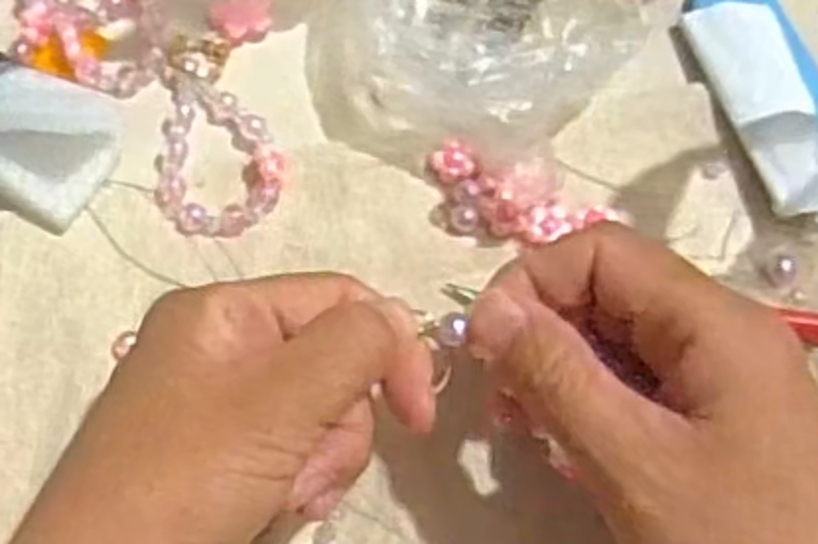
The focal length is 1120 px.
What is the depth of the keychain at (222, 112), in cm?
39.8
